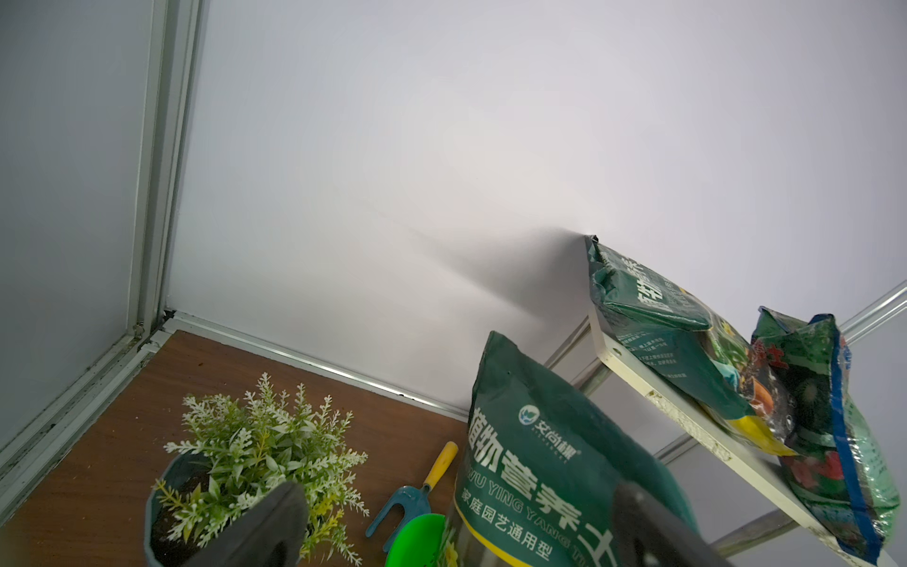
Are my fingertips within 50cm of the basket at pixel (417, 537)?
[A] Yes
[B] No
A
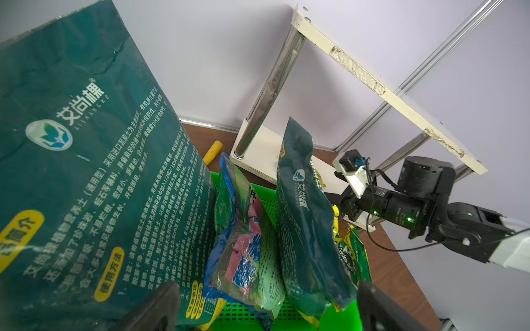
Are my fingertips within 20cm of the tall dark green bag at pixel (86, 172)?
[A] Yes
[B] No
A
